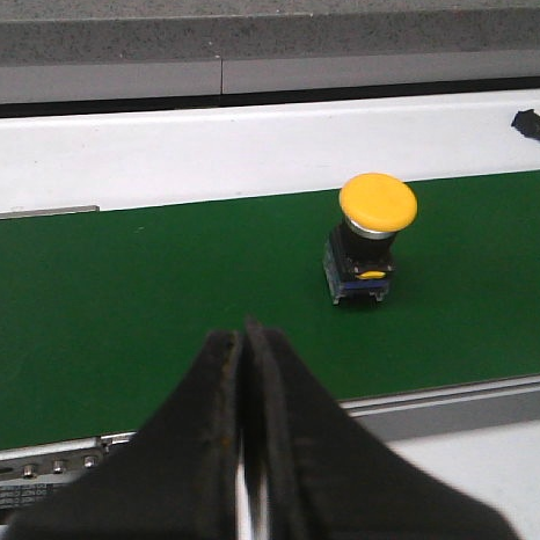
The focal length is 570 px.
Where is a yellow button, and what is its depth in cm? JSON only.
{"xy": [379, 203], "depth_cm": 29.0}
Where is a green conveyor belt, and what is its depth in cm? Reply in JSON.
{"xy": [90, 308], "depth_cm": 32.4}
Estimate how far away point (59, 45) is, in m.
0.483
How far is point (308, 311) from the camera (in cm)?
32.9
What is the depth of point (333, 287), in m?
0.323
